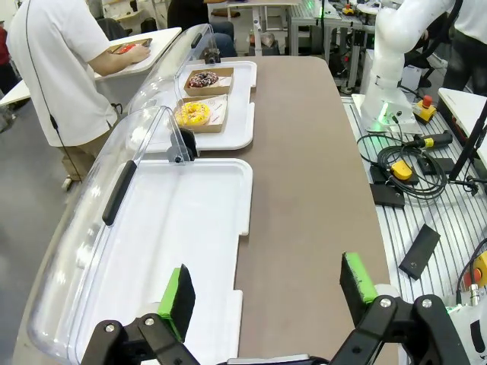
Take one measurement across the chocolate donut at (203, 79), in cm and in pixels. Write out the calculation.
True span: about 8.7 cm
Edge pixels: (189, 79), (218, 79)
Apparent span = 218 - 189 = 29 px
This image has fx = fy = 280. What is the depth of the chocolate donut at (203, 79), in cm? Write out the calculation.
Distance from the camera = focal length * true span / apparent span = 280 * 8.7 / 29 = 84.0 cm
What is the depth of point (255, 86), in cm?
78.1
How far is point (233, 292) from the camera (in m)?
0.39
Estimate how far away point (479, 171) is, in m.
0.70
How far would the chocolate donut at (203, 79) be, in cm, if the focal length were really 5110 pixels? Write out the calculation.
Distance from the camera = focal length * true span / apparent span = 5110 * 8.7 / 29 = 1533.0 cm
